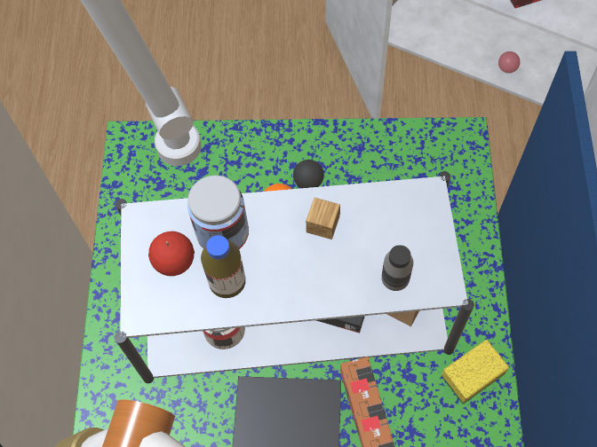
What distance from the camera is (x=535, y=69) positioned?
2648 mm

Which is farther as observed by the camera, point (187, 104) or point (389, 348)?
point (187, 104)

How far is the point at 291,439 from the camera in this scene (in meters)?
1.305

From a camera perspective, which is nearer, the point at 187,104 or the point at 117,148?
the point at 117,148

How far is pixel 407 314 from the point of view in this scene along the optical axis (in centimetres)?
141.9

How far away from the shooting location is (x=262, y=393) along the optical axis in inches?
52.65

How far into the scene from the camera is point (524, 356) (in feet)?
5.909

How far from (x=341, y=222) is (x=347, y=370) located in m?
0.255

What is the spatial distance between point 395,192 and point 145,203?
15.28 inches

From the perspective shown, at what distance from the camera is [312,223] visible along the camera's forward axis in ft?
4.165

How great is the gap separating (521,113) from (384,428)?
1.510 meters

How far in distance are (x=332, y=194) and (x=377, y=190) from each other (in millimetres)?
70

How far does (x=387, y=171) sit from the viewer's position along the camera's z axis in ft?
5.250

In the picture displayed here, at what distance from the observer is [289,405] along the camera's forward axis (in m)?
1.328

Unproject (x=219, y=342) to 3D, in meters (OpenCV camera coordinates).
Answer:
(-0.129, 0.196, 1.414)

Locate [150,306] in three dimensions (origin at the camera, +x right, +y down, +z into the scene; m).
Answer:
(-0.215, 0.121, 1.263)
